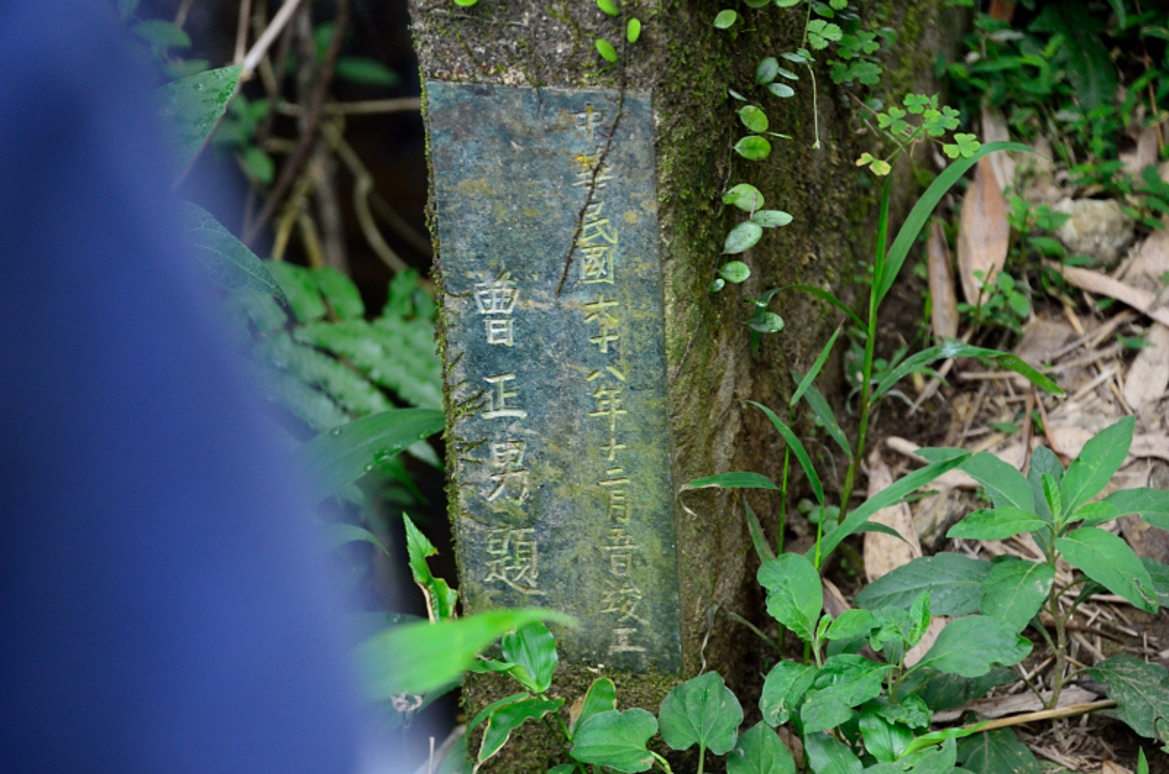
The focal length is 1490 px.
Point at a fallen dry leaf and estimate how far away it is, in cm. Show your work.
Pixel: (982, 231)
Endpoints: (976, 303), (988, 156)
Span in the image = √((988 − 976)² + (303 − 156)²) = 147 px
Real span ≈ 16.3 cm
Distance = focal length × real span ÷ span in the image = 1490 × 16.3 ÷ 147 = 165.2 cm
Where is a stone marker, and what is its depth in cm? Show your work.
Pixel: (558, 362)
Endpoints: (528, 91), (593, 665)
Span in the image = √((593 − 528)² + (665 − 91)²) = 578 px
Real span ≈ 49.0 cm
Distance = focal length × real span ÷ span in the image = 1490 × 49.0 ÷ 578 = 126.3 cm
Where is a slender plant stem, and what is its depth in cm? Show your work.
Pixel: (867, 354)
Endpoints: (838, 523), (890, 175)
Span in the image = √((890 − 838)² + (523 − 175)²) = 352 px
Real span ≈ 31.8 cm
Distance = focal length × real span ÷ span in the image = 1490 × 31.8 ÷ 352 = 134.6 cm
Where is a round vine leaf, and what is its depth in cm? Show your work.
Pixel: (615, 739)
Endpoints: (573, 744), (652, 735)
Span in the image = √((652 − 573)² + (744 − 735)²) = 80 px
Real span ≈ 6.3 cm
Distance = focal length × real span ÷ span in the image = 1490 × 6.3 ÷ 80 = 117.3 cm
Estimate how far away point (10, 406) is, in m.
0.793
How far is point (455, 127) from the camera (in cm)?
121.6
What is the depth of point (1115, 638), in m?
1.389
